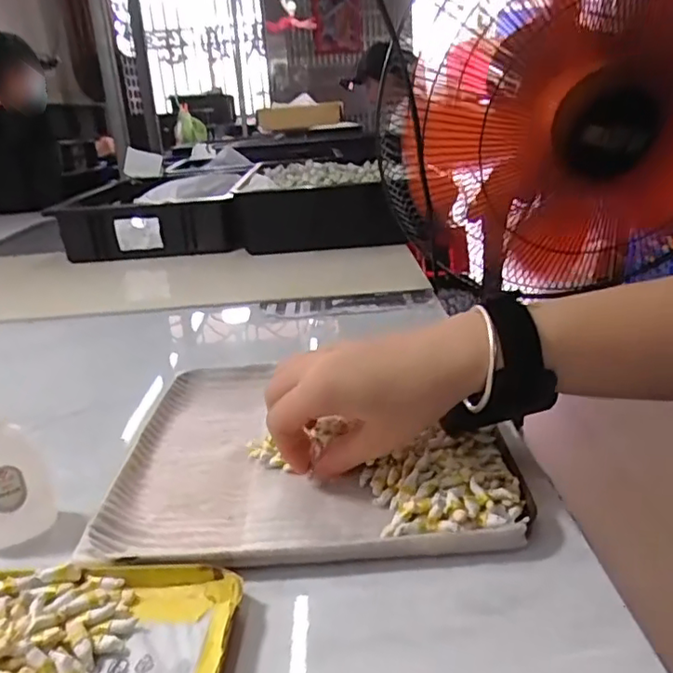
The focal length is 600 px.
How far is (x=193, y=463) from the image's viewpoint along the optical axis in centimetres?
40.1

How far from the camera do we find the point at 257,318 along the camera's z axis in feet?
2.246

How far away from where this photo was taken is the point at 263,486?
0.367m

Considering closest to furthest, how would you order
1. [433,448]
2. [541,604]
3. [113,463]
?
[541,604] < [433,448] < [113,463]

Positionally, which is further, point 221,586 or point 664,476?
point 664,476

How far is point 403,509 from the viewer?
0.322 metres

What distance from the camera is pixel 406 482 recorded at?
0.339 meters

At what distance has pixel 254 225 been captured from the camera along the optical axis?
3.050 feet

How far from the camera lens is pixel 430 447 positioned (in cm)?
36.8

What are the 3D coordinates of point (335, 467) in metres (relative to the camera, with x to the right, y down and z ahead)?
(-0.001, 0.076, 0.351)

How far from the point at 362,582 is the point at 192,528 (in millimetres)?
102

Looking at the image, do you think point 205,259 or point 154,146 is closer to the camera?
point 205,259

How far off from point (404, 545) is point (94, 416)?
29.1 cm

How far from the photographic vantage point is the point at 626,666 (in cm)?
24.0

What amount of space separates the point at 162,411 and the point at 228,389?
0.060m

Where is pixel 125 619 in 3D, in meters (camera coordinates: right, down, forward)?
(-0.095, 0.127, 0.270)

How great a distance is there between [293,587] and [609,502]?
3.424 feet

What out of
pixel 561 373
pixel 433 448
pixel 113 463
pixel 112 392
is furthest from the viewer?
pixel 112 392

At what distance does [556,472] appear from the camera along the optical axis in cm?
119.7

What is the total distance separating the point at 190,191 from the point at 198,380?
2.086 feet

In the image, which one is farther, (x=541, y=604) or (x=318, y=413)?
(x=318, y=413)

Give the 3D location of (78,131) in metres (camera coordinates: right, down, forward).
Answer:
(-0.655, -0.520, 1.524)

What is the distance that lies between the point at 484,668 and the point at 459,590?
0.137 feet
